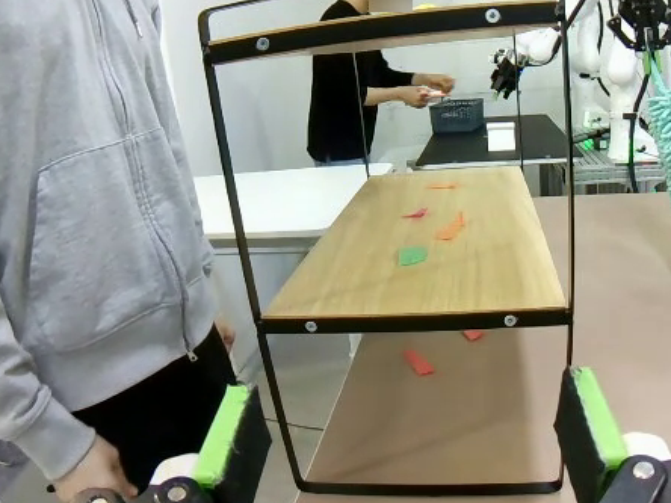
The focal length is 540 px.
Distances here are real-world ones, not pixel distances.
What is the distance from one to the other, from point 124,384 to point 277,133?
244.8 centimetres

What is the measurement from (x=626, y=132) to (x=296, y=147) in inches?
74.64

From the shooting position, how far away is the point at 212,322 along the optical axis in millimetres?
695

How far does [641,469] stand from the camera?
88 millimetres

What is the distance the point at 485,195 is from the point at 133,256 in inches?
14.50

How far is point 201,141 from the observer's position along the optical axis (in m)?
2.074

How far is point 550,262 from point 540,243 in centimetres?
3.7

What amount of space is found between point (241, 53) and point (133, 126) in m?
0.304

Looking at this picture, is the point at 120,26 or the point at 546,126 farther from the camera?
the point at 546,126

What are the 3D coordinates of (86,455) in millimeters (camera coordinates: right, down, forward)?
(-231, 186, 445)

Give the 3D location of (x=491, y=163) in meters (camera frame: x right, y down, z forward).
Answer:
(0.526, -0.297, 1.773)

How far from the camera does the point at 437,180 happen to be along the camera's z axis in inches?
24.73

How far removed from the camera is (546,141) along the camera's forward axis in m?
2.033

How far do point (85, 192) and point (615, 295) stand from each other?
615 mm

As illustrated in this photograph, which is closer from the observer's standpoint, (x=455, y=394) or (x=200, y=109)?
(x=455, y=394)

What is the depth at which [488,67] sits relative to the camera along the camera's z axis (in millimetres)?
3113

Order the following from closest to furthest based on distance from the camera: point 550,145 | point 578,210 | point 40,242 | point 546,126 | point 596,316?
1. point 40,242
2. point 596,316
3. point 578,210
4. point 550,145
5. point 546,126

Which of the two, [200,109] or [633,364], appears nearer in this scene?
[633,364]

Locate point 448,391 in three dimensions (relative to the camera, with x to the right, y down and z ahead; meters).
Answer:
(0.107, 0.136, 0.507)

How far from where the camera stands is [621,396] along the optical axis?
0.445 meters

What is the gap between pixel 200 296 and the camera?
66.6 centimetres

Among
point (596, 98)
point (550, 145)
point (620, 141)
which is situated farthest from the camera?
point (596, 98)

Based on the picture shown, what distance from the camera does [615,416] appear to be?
0.421m
